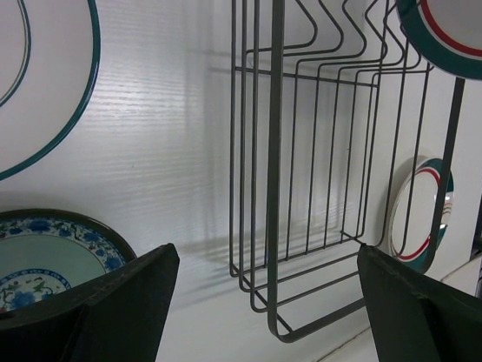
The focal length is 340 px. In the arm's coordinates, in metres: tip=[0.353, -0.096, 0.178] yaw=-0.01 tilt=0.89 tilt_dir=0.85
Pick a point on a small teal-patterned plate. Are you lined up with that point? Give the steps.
Small teal-patterned plate: pixel (53, 250)
Where the gripper would land if lowered straight down: (141, 194)
Error right in the image ≈ -0.066 m
Error up in the image ≈ -0.032 m
Image right, in the arm's axes = (cos(yaw), sin(yaw)) = (cos(-0.01), sin(-0.01)) = (1.000, -0.010)
Image up, in the arm's axes = (-sin(yaw), cos(yaw)) = (0.010, 1.000)
Move = error right * image right + error up * image up = -0.066 * (1.000, -0.010) + (-0.032) * (0.010, 1.000) = (-0.066, -0.031) m
Target = tip + move = (0.353, -0.096) + (-0.066, -0.031) = (0.287, -0.127) m
Length of the move = sqrt((-0.066)^2 + (-0.031)^2) = 0.073 m
Lined up (within 0.02 m)? 0.073 >= 0.02, so no
